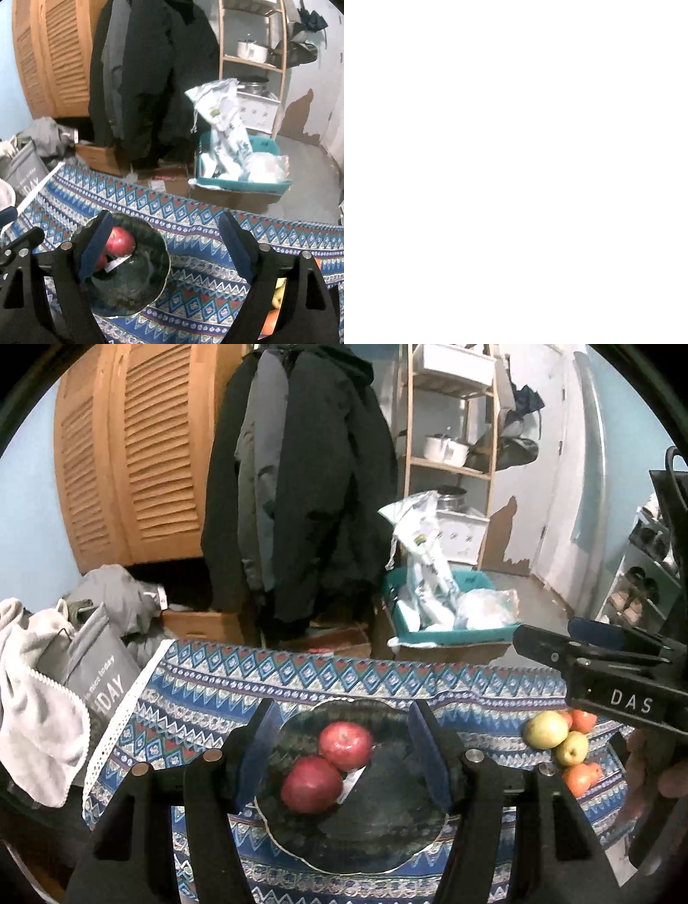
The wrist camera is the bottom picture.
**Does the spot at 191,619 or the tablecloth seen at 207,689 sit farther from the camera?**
The spot at 191,619.

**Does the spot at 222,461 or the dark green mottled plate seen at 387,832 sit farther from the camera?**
The spot at 222,461.

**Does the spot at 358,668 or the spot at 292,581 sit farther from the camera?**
The spot at 292,581.

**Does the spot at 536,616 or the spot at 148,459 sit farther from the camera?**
The spot at 536,616.

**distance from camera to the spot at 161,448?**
Approximately 434 mm.

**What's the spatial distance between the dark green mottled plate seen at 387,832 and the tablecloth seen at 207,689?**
Approximately 359 mm.

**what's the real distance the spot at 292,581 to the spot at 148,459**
Approximately 565 mm.

